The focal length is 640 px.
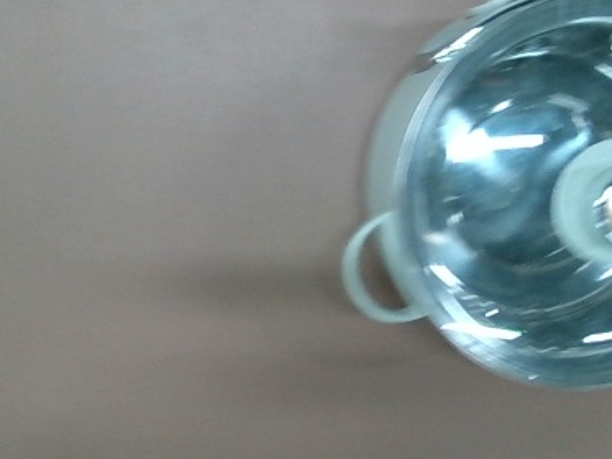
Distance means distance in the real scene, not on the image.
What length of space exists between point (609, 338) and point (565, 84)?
7.08 inches

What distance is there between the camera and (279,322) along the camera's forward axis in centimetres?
52.2

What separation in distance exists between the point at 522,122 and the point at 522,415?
0.254 metres

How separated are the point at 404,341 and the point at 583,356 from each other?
0.150 m

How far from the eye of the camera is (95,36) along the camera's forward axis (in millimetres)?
484

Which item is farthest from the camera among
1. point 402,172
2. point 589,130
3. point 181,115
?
point 181,115

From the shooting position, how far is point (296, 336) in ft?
1.720

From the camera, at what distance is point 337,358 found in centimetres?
52.8

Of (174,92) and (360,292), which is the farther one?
(174,92)

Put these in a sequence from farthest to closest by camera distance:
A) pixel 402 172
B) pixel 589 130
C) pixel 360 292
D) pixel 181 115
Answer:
pixel 181 115, pixel 589 130, pixel 360 292, pixel 402 172

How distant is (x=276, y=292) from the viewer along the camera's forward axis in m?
0.518

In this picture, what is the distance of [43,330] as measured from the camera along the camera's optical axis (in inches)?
20.21

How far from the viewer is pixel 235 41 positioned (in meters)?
0.489

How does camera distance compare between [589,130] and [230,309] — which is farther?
[230,309]

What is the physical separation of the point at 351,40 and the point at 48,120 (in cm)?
24.1

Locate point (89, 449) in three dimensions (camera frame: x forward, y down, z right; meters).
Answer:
(0.529, 0.189, -0.185)

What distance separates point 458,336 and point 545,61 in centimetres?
20.1

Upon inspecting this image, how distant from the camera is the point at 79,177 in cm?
49.8

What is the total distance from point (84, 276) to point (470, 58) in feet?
1.097

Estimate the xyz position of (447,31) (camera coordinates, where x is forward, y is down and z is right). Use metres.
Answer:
(0.419, -0.127, 0.091)

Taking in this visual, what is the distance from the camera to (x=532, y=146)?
462 millimetres

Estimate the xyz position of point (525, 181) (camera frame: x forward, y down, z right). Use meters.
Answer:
(0.466, -0.035, 0.159)

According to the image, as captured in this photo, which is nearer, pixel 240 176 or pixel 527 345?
pixel 527 345
